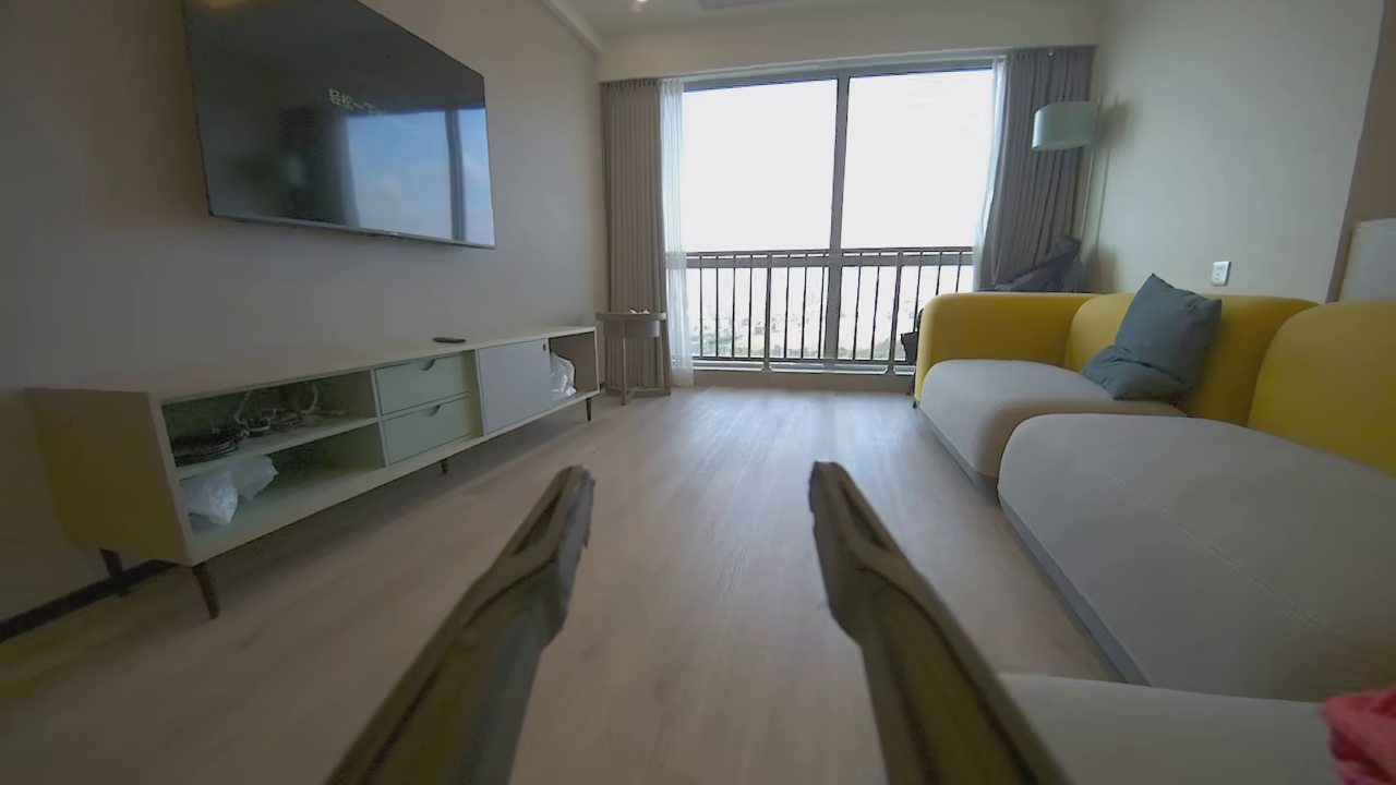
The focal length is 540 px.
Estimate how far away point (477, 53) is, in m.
2.33
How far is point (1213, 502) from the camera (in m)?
0.80
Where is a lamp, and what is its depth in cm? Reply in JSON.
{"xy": [1063, 124], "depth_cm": 283.8}
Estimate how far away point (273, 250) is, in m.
1.51
